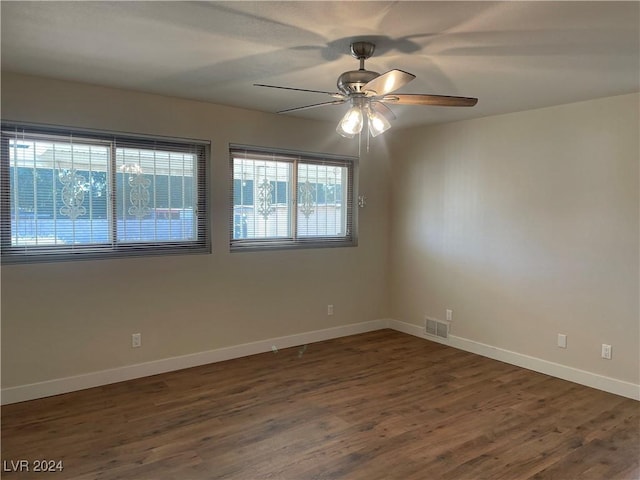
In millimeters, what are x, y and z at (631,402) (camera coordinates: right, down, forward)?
(2335, 1218, 3344)

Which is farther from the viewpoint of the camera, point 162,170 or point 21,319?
point 162,170

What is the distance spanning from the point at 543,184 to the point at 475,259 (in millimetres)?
971

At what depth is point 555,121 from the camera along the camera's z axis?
382 cm

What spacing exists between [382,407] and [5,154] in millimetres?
3214

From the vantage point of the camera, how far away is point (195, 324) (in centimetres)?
401

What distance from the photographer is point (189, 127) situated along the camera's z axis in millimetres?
3869

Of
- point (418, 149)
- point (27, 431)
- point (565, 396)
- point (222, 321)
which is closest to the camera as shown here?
point (27, 431)

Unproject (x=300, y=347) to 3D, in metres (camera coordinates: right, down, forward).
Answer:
(-0.20, 1.11, 4.59)

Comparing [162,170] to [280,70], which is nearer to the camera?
[280,70]

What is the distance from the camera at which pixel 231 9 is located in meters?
2.07

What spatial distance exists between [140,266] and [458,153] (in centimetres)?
324

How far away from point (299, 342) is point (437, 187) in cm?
222

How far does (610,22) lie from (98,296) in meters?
3.74

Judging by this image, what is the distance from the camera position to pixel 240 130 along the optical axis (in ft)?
13.6

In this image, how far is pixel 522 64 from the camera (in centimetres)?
277

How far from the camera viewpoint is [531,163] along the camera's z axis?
3.99 meters

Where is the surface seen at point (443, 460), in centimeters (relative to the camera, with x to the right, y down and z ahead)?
(70, 125, 253)

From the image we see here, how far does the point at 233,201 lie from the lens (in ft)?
13.8

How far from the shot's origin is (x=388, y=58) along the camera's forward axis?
8.85 feet

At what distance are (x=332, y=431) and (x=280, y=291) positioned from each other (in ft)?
6.10

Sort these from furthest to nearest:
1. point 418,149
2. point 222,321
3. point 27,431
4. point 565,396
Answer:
point 418,149
point 222,321
point 565,396
point 27,431
